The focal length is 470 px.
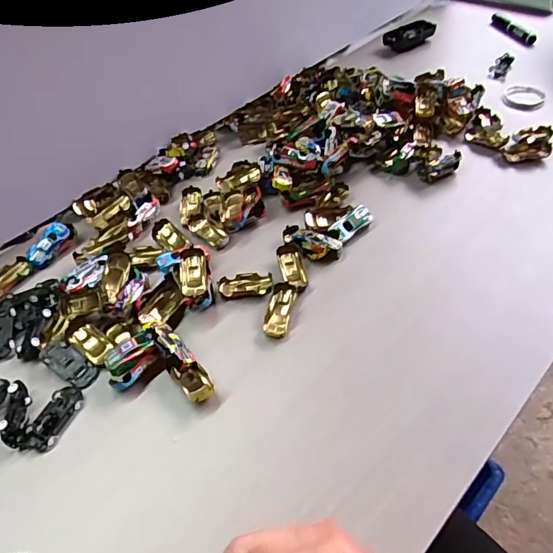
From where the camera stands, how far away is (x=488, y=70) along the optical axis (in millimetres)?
817

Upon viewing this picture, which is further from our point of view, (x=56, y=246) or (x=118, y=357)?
(x=56, y=246)

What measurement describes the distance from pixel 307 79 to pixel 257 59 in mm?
118

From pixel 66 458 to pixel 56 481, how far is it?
0.020m

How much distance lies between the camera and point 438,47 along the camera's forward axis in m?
0.906

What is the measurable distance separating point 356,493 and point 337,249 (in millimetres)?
268

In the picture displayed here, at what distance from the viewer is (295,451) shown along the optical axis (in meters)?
0.424

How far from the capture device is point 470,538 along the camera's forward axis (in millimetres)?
558

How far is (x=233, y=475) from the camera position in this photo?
1.327 ft

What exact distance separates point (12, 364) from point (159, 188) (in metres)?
0.307

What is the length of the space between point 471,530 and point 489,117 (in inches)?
22.92

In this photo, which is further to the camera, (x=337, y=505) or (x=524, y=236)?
(x=524, y=236)

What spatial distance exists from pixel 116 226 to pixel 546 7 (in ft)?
3.035

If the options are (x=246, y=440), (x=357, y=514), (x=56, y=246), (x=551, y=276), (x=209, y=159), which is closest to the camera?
(x=357, y=514)

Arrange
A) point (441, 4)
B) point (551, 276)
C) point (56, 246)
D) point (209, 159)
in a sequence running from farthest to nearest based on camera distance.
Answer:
point (441, 4) > point (209, 159) > point (56, 246) > point (551, 276)

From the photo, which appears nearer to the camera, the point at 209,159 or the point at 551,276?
the point at 551,276

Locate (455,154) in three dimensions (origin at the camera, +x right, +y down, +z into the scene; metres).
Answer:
(0.246, -0.168, 0.647)

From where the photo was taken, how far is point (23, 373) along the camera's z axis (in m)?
0.498

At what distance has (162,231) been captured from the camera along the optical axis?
0.603 metres

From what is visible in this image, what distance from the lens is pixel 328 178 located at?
64.5cm

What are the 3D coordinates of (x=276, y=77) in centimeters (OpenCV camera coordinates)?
(-0.1, -35.5, 84.0)

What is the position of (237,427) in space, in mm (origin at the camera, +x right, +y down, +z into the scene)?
(-37, 141, 438)

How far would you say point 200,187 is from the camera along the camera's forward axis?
672 mm
